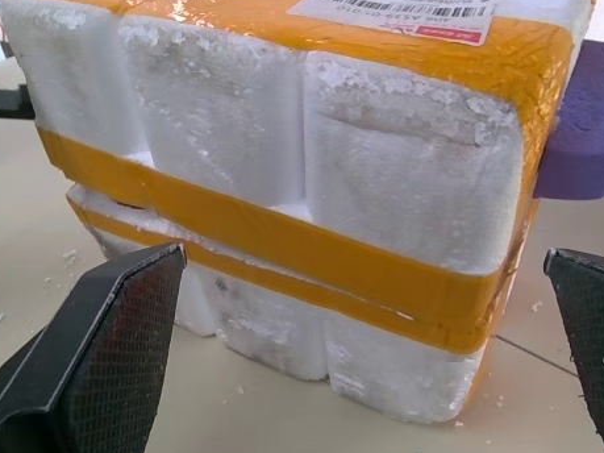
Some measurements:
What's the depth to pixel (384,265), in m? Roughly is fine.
Close to 0.20 m.

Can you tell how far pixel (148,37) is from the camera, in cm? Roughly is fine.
Maybe 18 cm.

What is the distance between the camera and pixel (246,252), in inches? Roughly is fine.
I'd estimate 9 in.

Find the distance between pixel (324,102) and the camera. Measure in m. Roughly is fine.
Somewhere near 0.16 m.

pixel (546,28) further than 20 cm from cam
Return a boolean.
false

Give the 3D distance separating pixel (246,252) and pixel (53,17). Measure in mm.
Around 125 mm.

